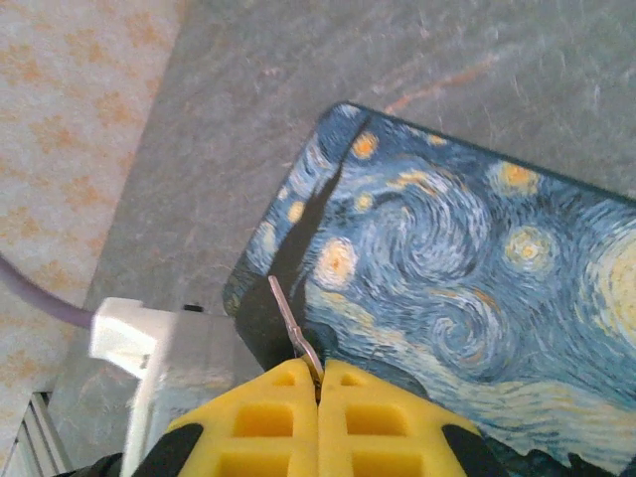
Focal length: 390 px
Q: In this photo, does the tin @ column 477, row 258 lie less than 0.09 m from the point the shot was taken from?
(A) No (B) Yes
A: A
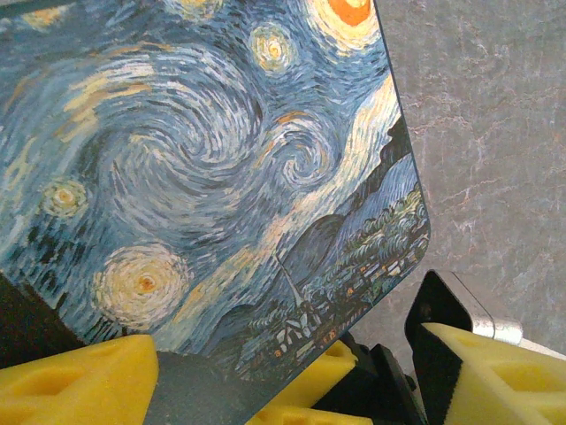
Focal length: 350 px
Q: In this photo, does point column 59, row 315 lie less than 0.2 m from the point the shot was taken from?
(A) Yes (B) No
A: A
